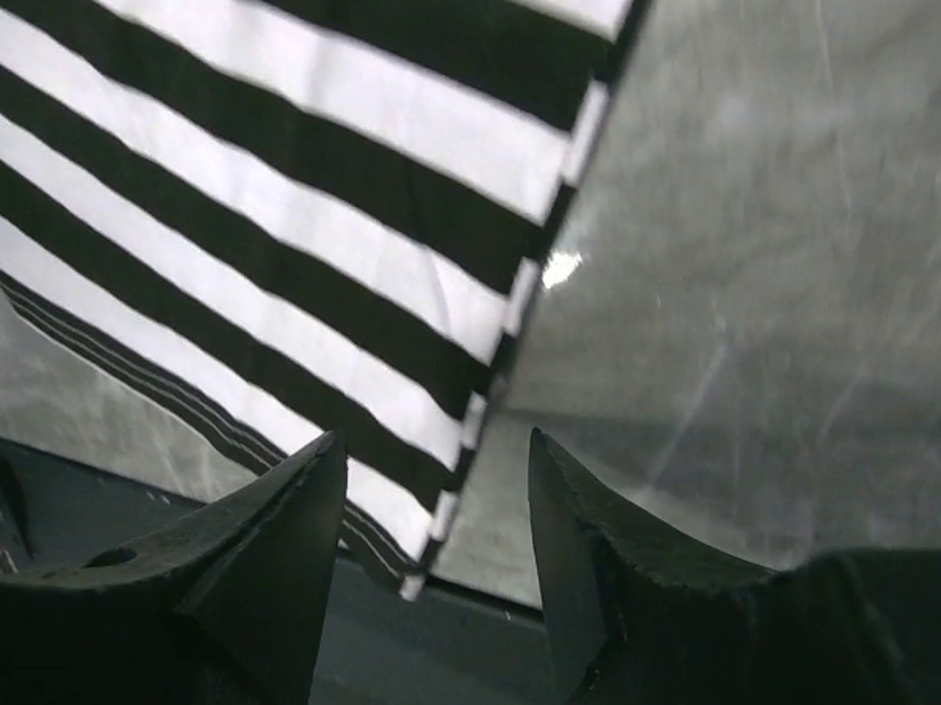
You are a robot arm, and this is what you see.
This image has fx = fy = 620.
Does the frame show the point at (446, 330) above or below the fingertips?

above

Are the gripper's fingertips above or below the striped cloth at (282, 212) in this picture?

below

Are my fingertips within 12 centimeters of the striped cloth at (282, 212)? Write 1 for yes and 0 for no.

1

